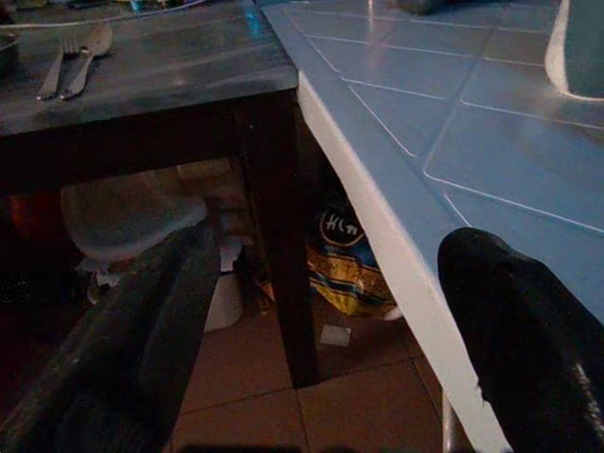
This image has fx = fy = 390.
What distance separates the point at (554, 399) from the camera (cm)? Format: JSON

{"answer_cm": 6.2}

What's the camera's distance to the point at (475, 146) (cm)? Format: JSON

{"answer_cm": 26.1}

Depth to the point at (343, 411), please. Answer in cm. Format: JSON

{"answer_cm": 82.7}

If I'm looking through this camera, how far away is the point at (587, 219) (cm)? Format: JSON

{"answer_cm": 19.8}

Along the viewing direction, how far away is the point at (343, 289) (cm)? Format: JSON

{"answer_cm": 92.6}

Please report the distance between the lens and the point at (177, 155). Answer in cm. Format: JSON

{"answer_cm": 46.6}

distance camera the point at (410, 241)
Answer in cm. Format: JSON

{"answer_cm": 19.8}

